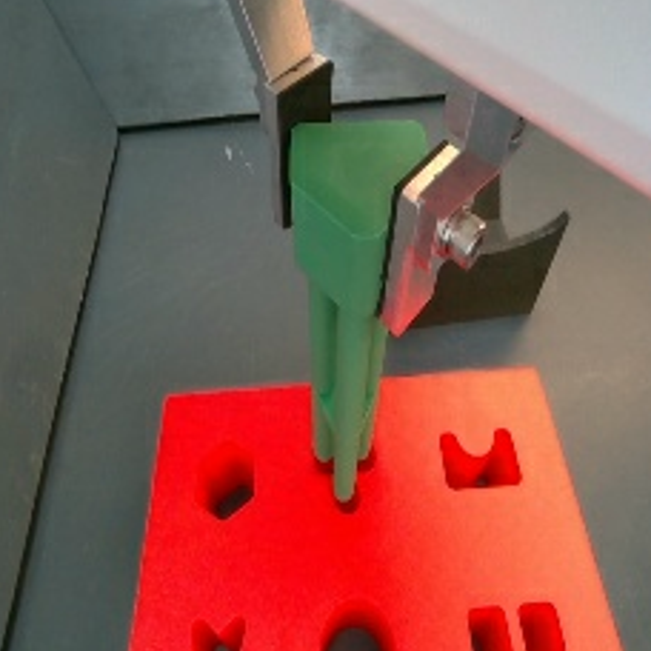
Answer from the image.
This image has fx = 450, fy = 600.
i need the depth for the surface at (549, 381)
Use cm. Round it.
about 33 centimetres

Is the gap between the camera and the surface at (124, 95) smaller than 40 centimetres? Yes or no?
no

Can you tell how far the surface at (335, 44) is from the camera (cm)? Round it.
about 47 centimetres

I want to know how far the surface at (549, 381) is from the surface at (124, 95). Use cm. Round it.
about 46 centimetres

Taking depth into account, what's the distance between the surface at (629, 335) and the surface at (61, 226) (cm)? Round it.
about 47 centimetres

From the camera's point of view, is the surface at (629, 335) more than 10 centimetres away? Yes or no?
yes

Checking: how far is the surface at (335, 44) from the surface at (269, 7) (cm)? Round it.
about 39 centimetres

